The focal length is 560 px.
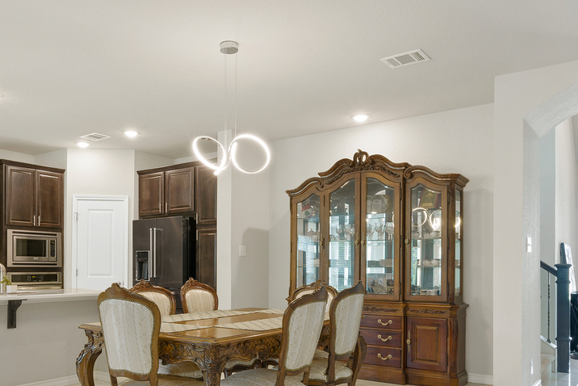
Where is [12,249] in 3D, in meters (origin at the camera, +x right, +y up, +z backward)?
(-3.26, -0.66, -6.15)

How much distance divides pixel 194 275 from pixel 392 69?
129 inches

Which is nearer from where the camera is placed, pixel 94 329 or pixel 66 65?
pixel 94 329

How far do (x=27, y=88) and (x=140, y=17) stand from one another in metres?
1.84

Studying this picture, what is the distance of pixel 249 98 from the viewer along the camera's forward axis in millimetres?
5082

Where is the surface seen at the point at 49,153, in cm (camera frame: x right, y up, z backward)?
(-321, 51, -717)

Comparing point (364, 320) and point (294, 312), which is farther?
point (364, 320)

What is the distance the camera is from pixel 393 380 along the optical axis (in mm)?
5151

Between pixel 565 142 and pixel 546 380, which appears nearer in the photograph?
pixel 546 380

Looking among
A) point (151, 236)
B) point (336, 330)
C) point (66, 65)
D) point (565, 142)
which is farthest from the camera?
point (565, 142)

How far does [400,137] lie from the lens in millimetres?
5986

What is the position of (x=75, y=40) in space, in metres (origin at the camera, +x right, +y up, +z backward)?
(-1.44, 1.00, -3.70)

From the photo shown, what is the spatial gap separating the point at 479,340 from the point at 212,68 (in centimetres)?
348

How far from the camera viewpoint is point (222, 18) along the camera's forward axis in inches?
137

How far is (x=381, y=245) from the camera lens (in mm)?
5447

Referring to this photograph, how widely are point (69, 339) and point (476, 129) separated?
4.24 m

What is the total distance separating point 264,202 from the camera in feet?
21.6

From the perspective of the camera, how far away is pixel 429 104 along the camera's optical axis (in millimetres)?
5481

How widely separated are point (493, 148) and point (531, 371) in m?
1.98

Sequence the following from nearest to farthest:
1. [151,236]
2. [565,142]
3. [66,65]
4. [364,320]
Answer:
[66,65], [364,320], [151,236], [565,142]

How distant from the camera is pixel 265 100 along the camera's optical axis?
5.16 meters

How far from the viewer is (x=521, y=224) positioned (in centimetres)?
442

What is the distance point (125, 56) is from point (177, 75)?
1.70 ft
